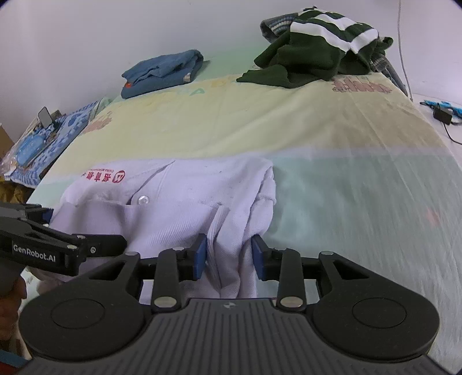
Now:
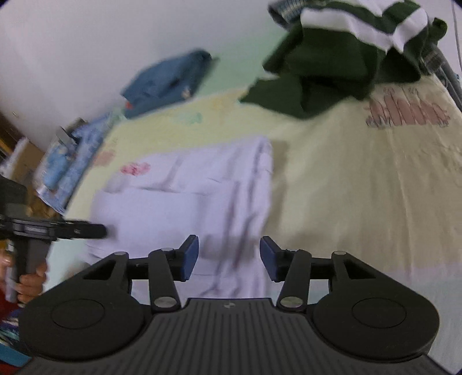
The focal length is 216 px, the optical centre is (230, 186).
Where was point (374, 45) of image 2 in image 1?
[337, 47]
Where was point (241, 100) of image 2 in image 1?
[238, 80]
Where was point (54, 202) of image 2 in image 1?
[26, 176]
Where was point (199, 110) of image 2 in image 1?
[201, 87]
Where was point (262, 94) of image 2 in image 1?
[255, 76]
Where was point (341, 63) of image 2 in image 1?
[316, 55]
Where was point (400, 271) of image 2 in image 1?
[378, 148]
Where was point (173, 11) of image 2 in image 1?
[180, 17]
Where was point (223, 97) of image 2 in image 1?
[221, 80]
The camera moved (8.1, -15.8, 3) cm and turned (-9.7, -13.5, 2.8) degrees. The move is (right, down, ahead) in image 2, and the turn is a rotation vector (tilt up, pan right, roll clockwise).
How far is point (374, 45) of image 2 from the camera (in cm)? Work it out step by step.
Match in image 1: (337, 47)
Lens distortion: too large to triangulate
Depth by eye ≈ 18.9 cm
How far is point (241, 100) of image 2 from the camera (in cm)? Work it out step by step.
Match in image 1: (238, 80)
Lens distortion: too large to triangulate
Depth by eye ≈ 34.4 cm
